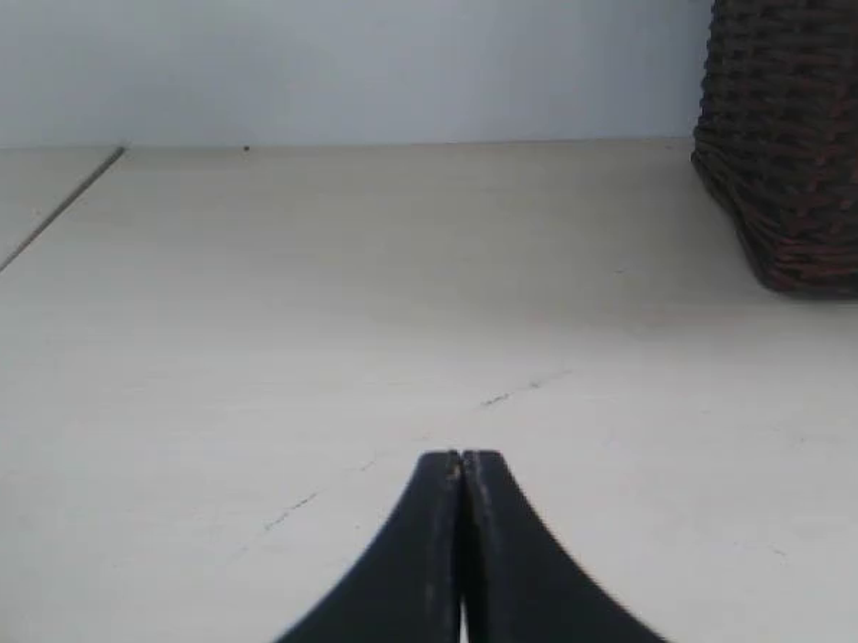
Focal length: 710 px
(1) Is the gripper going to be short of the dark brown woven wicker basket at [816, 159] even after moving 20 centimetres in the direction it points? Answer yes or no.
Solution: yes
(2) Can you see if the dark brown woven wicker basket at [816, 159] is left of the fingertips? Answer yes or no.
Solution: no
